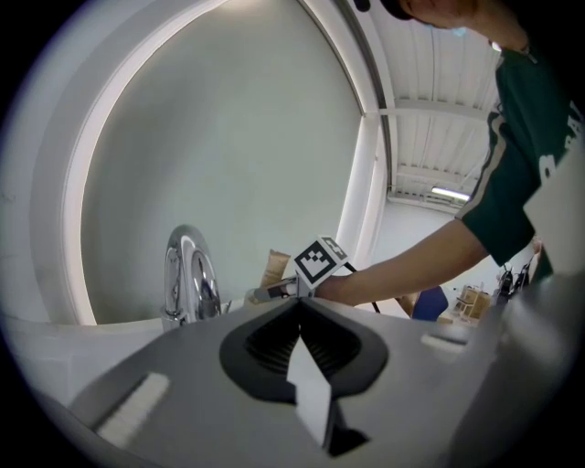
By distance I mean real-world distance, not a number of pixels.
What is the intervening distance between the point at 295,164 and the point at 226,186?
366 millimetres

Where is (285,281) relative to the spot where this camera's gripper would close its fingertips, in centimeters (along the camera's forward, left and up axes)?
(14.0, 2.4, -3.6)

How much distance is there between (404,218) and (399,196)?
2.074 ft

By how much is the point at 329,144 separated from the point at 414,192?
3.73 meters

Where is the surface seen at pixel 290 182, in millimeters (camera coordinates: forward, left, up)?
(619, 19, 238)

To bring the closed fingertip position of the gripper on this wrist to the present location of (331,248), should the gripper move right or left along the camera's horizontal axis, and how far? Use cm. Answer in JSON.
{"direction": "right", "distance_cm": 5.2}

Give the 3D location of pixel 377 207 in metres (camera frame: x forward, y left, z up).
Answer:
(1.960, -1.299, 0.399)

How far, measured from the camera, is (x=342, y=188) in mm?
1155

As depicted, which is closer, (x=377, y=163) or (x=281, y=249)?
(x=281, y=249)

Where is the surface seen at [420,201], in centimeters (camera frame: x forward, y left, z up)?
(284.2, -335.0, 84.2)

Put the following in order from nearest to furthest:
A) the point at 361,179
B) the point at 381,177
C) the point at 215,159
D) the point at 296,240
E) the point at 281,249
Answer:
the point at 215,159 < the point at 281,249 < the point at 296,240 < the point at 361,179 < the point at 381,177

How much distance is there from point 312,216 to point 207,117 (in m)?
0.70

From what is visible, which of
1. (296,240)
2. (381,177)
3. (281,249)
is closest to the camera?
(281,249)

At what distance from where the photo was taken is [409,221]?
3.20 m

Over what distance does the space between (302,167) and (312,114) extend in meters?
0.33

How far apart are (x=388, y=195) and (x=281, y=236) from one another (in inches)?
154.16

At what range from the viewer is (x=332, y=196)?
1023mm

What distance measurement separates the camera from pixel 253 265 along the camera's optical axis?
553 millimetres

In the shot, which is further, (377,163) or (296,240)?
(377,163)

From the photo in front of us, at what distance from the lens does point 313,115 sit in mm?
625

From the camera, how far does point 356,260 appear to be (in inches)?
79.36

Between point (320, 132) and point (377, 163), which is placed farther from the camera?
point (377, 163)

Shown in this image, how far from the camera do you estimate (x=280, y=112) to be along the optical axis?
1.528 ft

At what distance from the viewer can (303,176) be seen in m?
0.69

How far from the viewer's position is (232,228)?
1.457ft

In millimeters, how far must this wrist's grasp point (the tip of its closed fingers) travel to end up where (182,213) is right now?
379

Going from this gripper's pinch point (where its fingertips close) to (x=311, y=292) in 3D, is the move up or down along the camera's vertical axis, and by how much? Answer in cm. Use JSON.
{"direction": "down", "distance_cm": 4.3}
